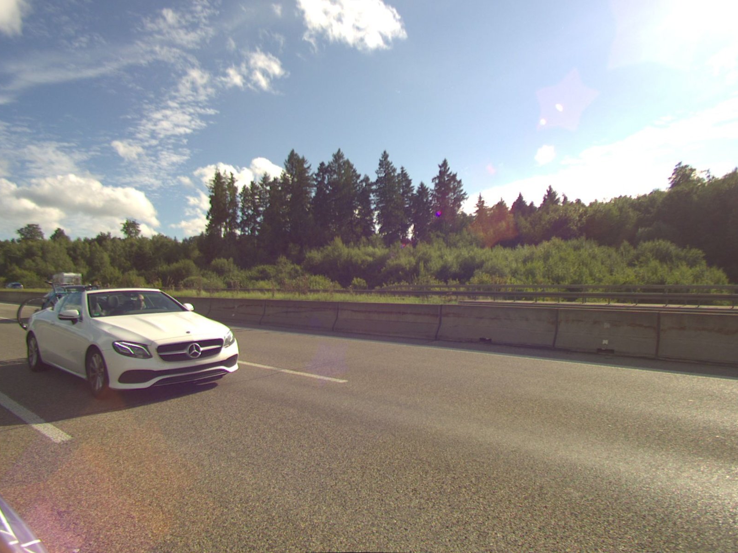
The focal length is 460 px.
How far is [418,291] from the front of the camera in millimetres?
37489

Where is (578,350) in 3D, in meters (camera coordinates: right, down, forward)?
(4.09, 1.42, 9.09)

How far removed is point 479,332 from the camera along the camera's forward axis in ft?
34.6

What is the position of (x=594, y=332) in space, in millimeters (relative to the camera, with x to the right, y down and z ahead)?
(4403, 1050, 9103)

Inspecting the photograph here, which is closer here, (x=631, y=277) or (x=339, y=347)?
(x=339, y=347)

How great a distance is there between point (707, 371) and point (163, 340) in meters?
8.86

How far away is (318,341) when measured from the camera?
38.5 ft

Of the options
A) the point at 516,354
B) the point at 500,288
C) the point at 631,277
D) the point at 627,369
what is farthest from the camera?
the point at 631,277

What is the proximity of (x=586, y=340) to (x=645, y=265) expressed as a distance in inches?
2546

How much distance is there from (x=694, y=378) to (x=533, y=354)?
2.78 metres

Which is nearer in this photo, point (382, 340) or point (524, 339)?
point (524, 339)

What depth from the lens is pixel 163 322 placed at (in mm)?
7810

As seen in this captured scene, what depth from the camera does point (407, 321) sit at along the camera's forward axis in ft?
39.0

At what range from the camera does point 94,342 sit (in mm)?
6758

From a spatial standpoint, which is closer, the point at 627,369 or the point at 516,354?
the point at 627,369

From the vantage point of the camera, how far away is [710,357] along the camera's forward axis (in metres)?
7.82

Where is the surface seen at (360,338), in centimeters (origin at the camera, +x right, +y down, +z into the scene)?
(-22, 161, 1220)

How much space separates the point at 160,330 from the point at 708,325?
30.0 feet

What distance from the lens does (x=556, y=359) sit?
8860 mm

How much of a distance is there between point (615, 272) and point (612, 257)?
9.98 m

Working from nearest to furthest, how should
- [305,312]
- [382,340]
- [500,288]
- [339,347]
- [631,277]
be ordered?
[339,347] < [382,340] < [305,312] < [500,288] < [631,277]

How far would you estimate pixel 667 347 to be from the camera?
8.30 meters

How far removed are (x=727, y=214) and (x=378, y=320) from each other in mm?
92001
